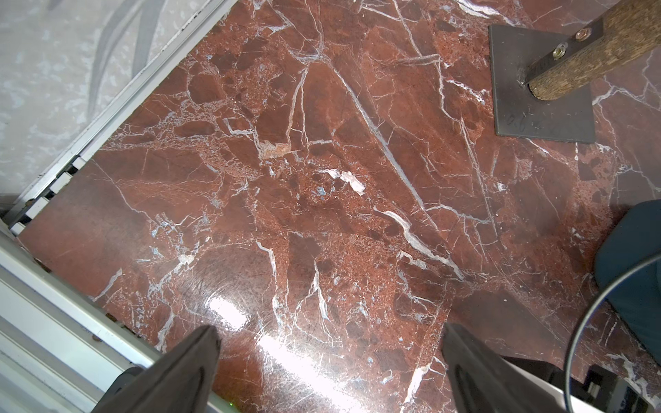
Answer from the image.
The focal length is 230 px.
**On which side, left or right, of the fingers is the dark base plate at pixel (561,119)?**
right

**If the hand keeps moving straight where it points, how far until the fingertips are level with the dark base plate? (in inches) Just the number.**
9.9

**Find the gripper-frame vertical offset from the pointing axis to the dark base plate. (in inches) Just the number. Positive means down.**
-1.8

